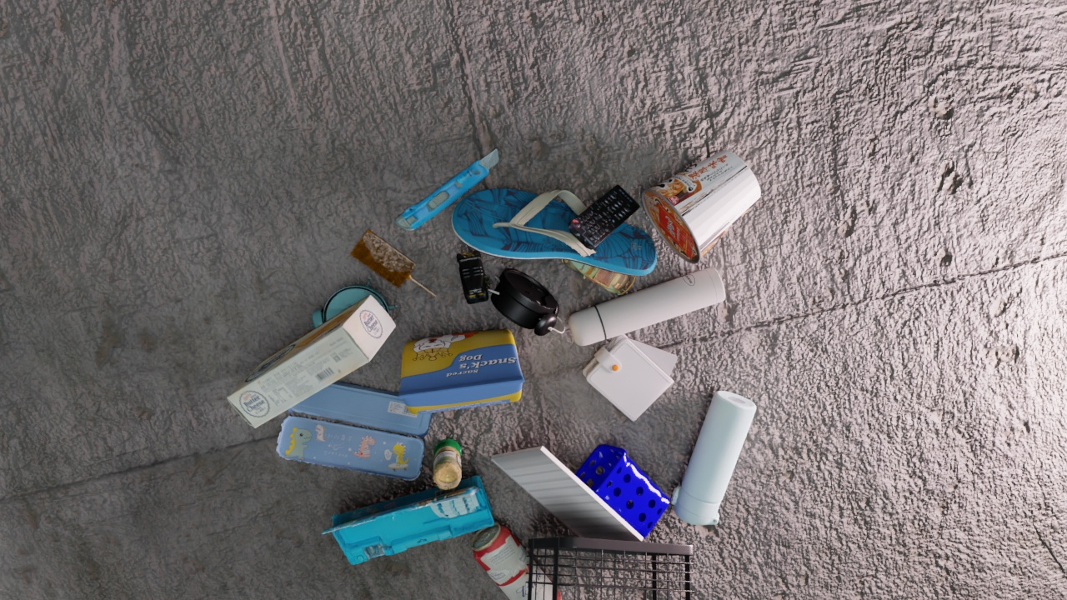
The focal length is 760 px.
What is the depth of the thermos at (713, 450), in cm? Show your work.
Edge pixels: (735, 394), (690, 524)
Real size across the view ≈ 21.1 cm
Size in pixels = √((735 − 690)² + (524 − 394)²) = 138 px
Depth = focal length × real size ÷ size in pixels = 760 × 21.1 ÷ 138 = 116.2 cm
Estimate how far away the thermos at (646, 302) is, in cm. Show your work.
Edge pixels: (570, 333), (724, 282)
Real size across the view ≈ 23.3 cm
Size in pixels = √((724 − 570)² + (333 − 282)²) = 162 px
Depth = focal length × real size ÷ size in pixels = 760 × 23.3 ÷ 162 = 109.3 cm
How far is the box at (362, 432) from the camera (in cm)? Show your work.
Edge pixels: (283, 420), (424, 445)
Real size across the view ≈ 20.9 cm
Size in pixels = √((424 − 283)² + (445 − 420)²) = 143 px
Depth = focal length × real size ÷ size in pixels = 760 × 20.9 ÷ 143 = 111.1 cm
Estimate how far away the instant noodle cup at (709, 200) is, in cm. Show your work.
Edge pixels: (741, 158), (662, 237)
Real size across the view ≈ 15.3 cm
Size in pixels = √((741 − 662)² + (237 − 158)²) = 112 px
Depth = focal length × real size ÷ size in pixels = 760 × 15.3 ÷ 112 = 103.8 cm
